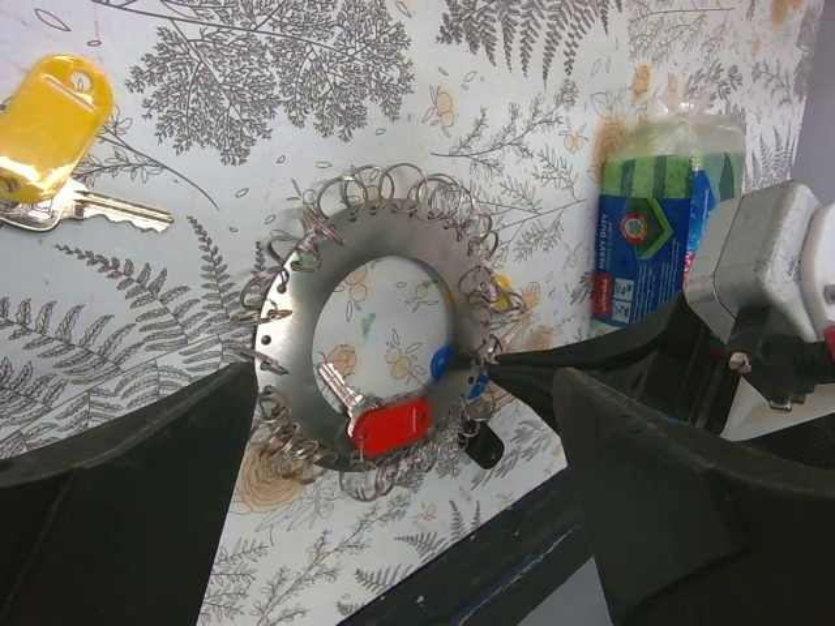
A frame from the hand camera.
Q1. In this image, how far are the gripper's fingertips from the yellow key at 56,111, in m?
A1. 0.134

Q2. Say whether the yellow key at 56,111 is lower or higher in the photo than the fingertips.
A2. higher

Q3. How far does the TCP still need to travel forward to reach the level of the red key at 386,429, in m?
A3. 0.043

